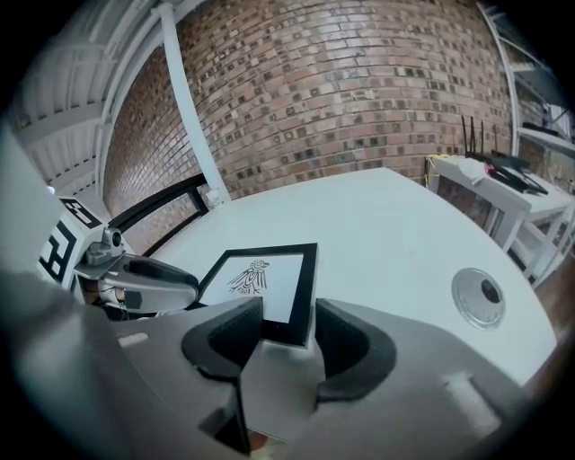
The spot at (253,257) has a depth from the camera of 0.17m.
Of the spot at (263,136) and the spot at (260,181), the one in front from the camera's view is the spot at (263,136).
The distance from the spot at (309,145) to the spot at (260,181) is 0.37m.
In this image, the depth of the spot at (336,112) is roughly 0.52m.
The z-distance from the camera to the spot at (309,145) is 0.65m.
The spot at (405,153) is at a depth of 0.53m.
